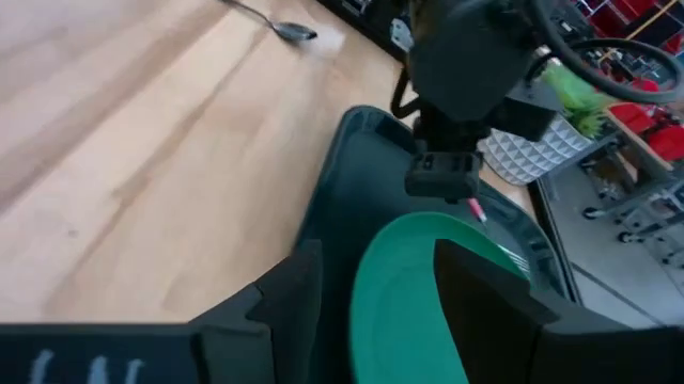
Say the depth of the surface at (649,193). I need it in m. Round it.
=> Depth: 3.00 meters.
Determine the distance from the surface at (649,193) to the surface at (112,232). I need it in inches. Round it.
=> Roughly 156 inches.
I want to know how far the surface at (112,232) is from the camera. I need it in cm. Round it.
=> Approximately 21 centimeters.
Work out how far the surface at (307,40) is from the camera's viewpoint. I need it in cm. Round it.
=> 45 centimeters or so.
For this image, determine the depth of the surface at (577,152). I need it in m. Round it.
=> 0.51 meters, roughly.
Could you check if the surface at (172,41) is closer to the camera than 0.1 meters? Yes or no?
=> no
